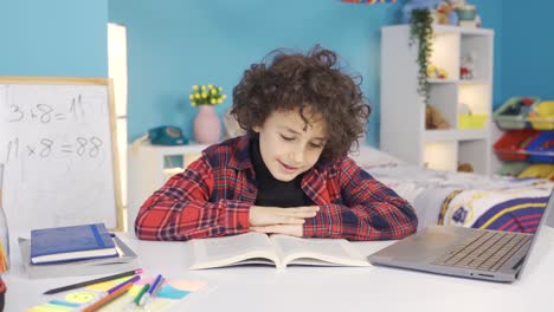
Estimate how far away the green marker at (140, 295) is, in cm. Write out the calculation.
Edges: (147, 283), (135, 303)
Actual size across the line of sight ≈ 3.3 cm
Size in the image = sqrt((147 - 135)^2 + (303 - 283)^2) = 23 px
Focal length ≈ 660 px
Distance from the camera = focal length * actual size / size in the image = 660 * 3.3 / 23 = 94.7 cm
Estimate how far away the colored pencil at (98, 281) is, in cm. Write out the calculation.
Edges: (43, 293), (142, 270)
Actual size across the line of sight ≈ 15.7 cm
Size in the image = sqrt((142 - 43)^2 + (293 - 270)^2) = 102 px
Distance from the camera = focal length * actual size / size in the image = 660 * 15.7 / 102 = 101.6 cm
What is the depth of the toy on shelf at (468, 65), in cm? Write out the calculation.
Edges: (468, 52), (468, 79)
Actual size across the line of sight ≈ 19.2 cm
Size in the image = 79 - 52 = 27 px
Distance from the camera = focal length * actual size / size in the image = 660 * 19.2 / 27 = 469.3 cm
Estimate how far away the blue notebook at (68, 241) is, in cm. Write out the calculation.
Edges: (30, 247), (112, 239)
Actual size across the line of sight ≈ 14.2 cm
Size in the image = sqrt((112 - 30)^2 + (247 - 239)^2) = 82 px
Distance from the camera = focal length * actual size / size in the image = 660 * 14.2 / 82 = 114.3 cm
